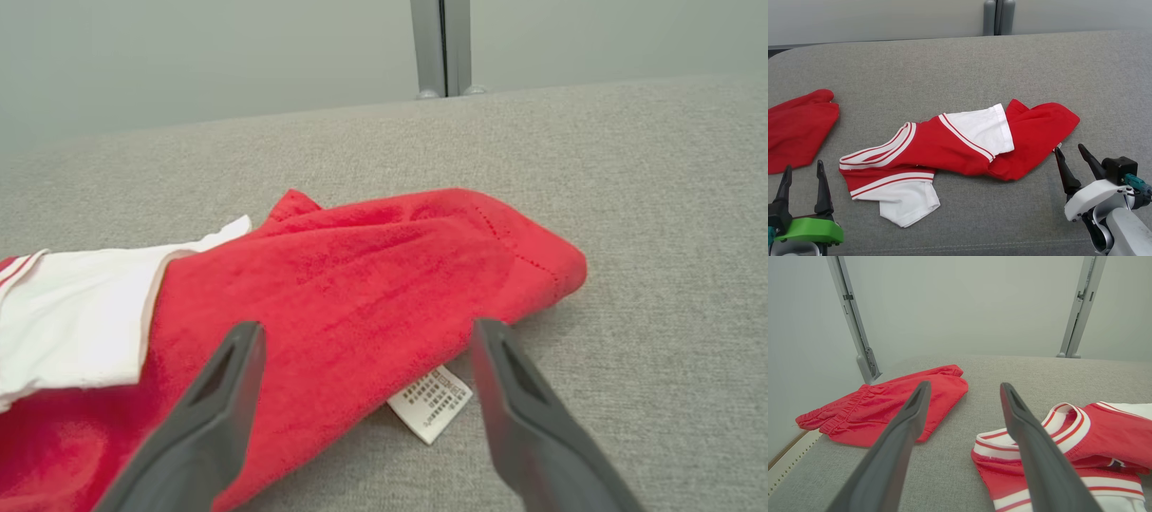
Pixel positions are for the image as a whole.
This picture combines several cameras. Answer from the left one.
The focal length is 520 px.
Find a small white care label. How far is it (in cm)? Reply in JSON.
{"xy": [431, 404], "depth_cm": 18.2}
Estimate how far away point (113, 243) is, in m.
0.30
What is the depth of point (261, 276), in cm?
18.4
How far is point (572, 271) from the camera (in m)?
0.18
